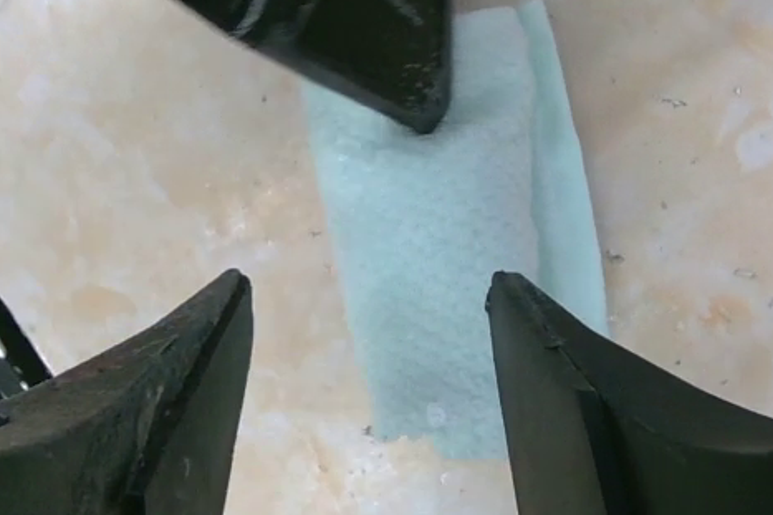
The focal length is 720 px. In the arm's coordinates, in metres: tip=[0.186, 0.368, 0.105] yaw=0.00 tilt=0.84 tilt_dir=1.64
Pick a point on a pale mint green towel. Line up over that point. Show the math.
Pale mint green towel: at (459, 206)
Where the gripper would land: (395, 246)
Gap right in the picture ≈ 0.019 m
Gap up in the picture ≈ 0.012 m
Picture right, in the arm's axes = (cos(yaw), sin(yaw)) = (cos(0.00), sin(0.00)) = (1.000, 0.000)
Picture up, in the arm's axes = (-sin(yaw), cos(yaw)) = (0.000, 1.000)
Move = gap right × picture right + gap up × picture up = 0.019 × (1.000, 0.000) + 0.012 × (0.000, 1.000) = (0.019, 0.012) m
New position = tip + move = (0.186, 0.368) + (0.019, 0.012) = (0.205, 0.380) m
Distance to move = √(0.019² + 0.012²) = 0.022 m
Lined up to begin with (within 0.02 m)? 0.022 ≥ 0.02, so no
